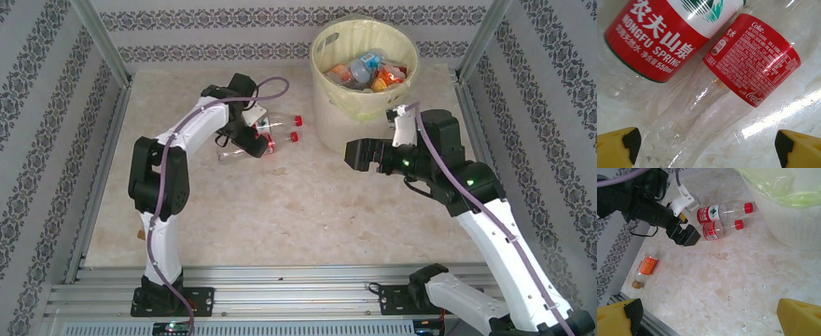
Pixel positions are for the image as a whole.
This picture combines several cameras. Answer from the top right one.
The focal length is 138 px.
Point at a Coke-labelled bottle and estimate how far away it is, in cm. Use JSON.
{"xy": [751, 59], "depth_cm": 8.8}
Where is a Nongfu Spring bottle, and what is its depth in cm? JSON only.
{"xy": [656, 45], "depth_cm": 9.1}
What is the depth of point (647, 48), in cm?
9.1
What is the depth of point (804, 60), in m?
0.143
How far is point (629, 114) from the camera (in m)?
0.176
